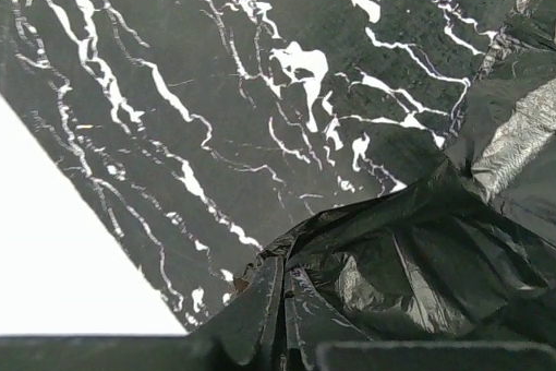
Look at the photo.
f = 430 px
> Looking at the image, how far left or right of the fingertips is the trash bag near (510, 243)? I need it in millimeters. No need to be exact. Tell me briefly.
Should be 121 mm right.
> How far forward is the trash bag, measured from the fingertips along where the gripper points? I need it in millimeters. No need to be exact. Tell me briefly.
The trash bag: 54 mm.
